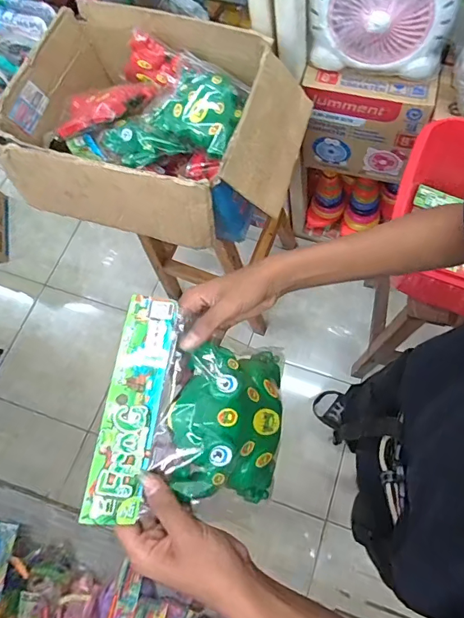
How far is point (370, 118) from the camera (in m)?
0.93
